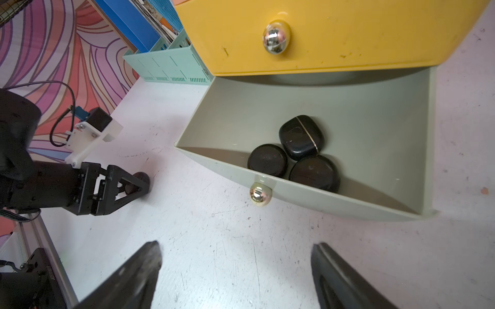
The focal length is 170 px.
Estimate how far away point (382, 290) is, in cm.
14.9
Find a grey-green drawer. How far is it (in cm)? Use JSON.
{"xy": [231, 129], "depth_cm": 24.9}
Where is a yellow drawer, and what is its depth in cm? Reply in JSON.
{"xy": [358, 34], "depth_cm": 12.5}
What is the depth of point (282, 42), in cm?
14.2
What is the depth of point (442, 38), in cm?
10.9
